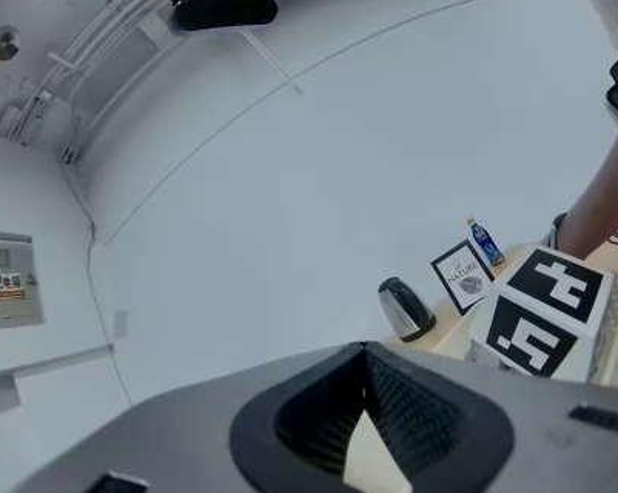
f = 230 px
the spot at [473, 188] camera distance = 828mm.
pixel of the dark kettle = [403, 310]
distance the spot at [523, 353] to the spot at [253, 279] = 1064mm.
